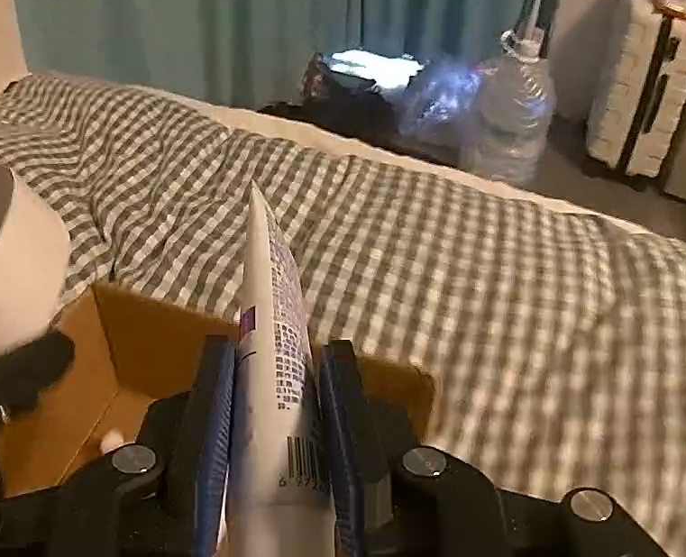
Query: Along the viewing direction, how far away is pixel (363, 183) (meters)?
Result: 0.557 meters or so.
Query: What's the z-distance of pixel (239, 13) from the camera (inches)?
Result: Its depth is about 59.5 inches.
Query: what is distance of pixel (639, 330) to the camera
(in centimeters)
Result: It's about 37.9 centimeters away.
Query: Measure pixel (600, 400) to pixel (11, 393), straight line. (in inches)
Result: Best guess: 14.0 inches.
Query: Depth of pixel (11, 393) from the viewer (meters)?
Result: About 0.130 meters.
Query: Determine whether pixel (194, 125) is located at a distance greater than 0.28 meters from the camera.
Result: Yes
